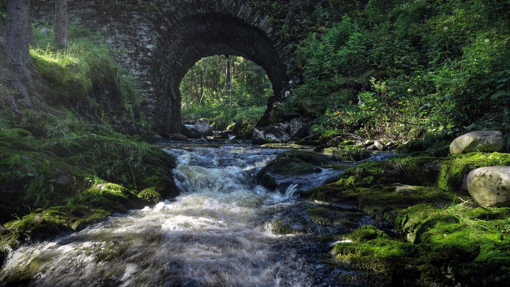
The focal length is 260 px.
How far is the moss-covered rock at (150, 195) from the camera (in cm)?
421.9
